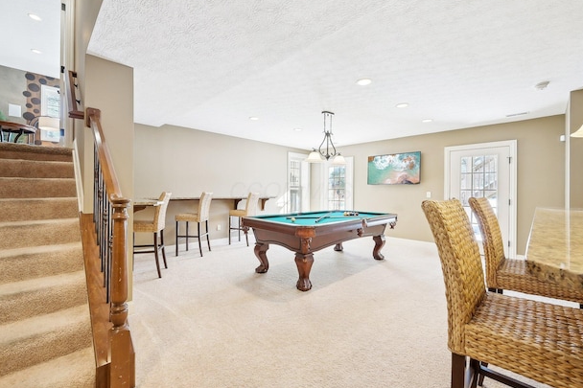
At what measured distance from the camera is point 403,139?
6.13m

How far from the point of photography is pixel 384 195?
644 cm

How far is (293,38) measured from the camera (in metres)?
2.07

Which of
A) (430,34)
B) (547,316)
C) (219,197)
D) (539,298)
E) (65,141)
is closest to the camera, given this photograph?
(547,316)

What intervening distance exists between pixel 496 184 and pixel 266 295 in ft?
15.2

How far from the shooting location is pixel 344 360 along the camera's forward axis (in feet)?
5.78

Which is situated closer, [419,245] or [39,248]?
[39,248]

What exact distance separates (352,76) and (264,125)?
98.3 inches

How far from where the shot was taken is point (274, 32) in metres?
1.99

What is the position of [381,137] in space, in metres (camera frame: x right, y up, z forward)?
(2.10, 1.33, 6.19)

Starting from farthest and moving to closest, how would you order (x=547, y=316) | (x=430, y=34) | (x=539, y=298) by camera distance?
(x=539, y=298)
(x=430, y=34)
(x=547, y=316)

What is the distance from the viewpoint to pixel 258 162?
6629mm

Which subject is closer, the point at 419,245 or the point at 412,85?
the point at 412,85

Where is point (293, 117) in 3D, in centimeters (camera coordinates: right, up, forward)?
(4, 134, 457)

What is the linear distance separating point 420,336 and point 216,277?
2.34 metres

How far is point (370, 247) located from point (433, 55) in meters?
3.56

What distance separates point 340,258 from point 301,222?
1320 millimetres

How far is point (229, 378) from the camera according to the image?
158 centimetres

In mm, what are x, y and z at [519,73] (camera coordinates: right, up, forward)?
(2418, 1286, 2794)

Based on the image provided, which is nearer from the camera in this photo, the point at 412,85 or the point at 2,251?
the point at 2,251

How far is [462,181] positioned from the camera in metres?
5.25

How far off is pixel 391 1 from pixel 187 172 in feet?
15.2

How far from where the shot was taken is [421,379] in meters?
1.60
